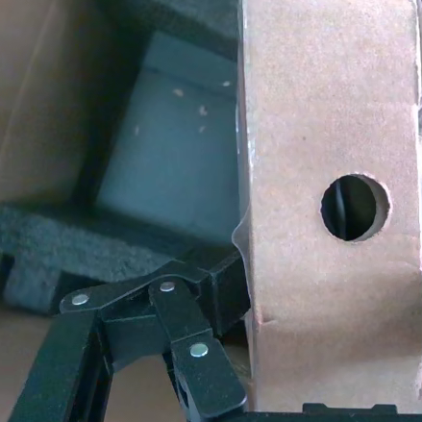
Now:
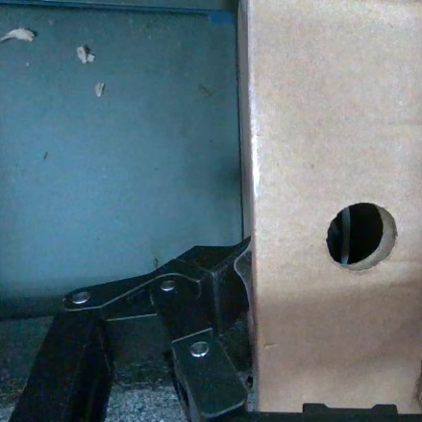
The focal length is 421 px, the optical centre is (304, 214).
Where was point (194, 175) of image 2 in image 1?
[227, 181]
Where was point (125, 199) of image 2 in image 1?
[188, 179]
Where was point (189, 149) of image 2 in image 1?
[230, 167]
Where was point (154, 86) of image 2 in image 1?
[226, 130]
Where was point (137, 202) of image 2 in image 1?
[193, 183]
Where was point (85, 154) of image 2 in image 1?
[179, 150]
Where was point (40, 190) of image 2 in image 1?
[149, 159]
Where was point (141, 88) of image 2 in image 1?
[219, 129]
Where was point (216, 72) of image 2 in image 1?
hidden
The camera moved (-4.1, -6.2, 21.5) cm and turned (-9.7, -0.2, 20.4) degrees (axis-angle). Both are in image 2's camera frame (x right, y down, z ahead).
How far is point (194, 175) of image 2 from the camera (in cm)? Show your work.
Match in image 1: (227, 181)
Lens distortion: small
With the camera's turn undone = (227, 181) rotated by (9.7, 0.2, -20.4) degrees = (207, 139)
Parallax in y = 139 - 175 = -36 px
Pixels from centre = 139 - 214 = -75 px
Depth = (focal length × move down - pixels from centre × move ahead) / parallax = (421 × (-6.2) - (-75) × 21.5) / (-36) = (-2610.2 - (-1612.5)) / (-36) = -997.7 / (-36) = 27.7 cm
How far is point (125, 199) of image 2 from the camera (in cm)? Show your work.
Match in image 1: (188, 179)
Lens distortion: small
With the camera's turn undone = (188, 179) rotated by (9.7, 0.2, -20.4) degrees = (170, 151)
Parallax in y = 151 - 199 = -48 px
Pixels from centre = 151 - 214 = -63 px
Depth = (focal length × move down - pixels from centre × move ahead) / parallax = (421 × (-6.2) - (-63) × 21.5) / (-48) = (-2610.2 - (-1354.5)) / (-48) = -1255.7 / (-48) = 26.2 cm
